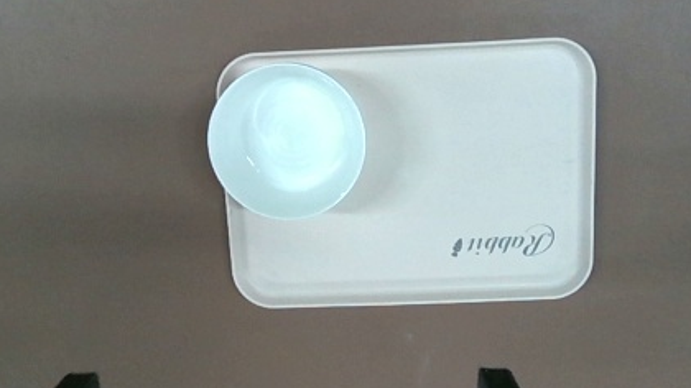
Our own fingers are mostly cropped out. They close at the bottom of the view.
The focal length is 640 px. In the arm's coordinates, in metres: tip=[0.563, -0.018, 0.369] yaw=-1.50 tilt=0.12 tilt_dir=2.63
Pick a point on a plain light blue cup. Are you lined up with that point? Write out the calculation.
Plain light blue cup: pixel (285, 133)
Where the gripper would land: (348, 138)
Error right in the image ≈ -0.051 m
Error up in the image ≈ 0.002 m
Image right, in the arm's axes = (cos(yaw), sin(yaw)) = (cos(-1.50), sin(-1.50)) = (0.071, -0.997)
Image up, in the arm's axes = (-sin(yaw), cos(yaw)) = (0.997, 0.071)
Move = error right × image right + error up × image up = -0.051 × (0.071, -0.997) + 0.002 × (0.997, 0.071) = (-0.002, 0.051) m
Target = tip + move = (0.563, -0.018) + (-0.002, 0.051) = (0.561, 0.033) m
Length of the move = √((-0.002)² + 0.051²) = 0.051 m
Lined up (within 0.02 m)? 0.051 ≥ 0.02, so no
